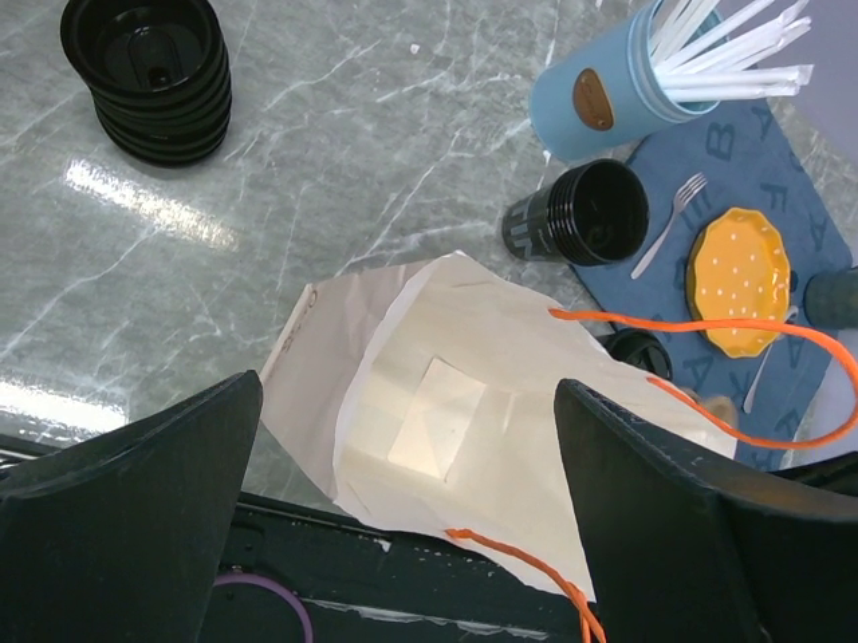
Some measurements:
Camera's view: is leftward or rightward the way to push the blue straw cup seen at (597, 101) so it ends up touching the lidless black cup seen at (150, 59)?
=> Leftward.
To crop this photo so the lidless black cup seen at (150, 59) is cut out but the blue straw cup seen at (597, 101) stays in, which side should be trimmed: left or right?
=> Left.
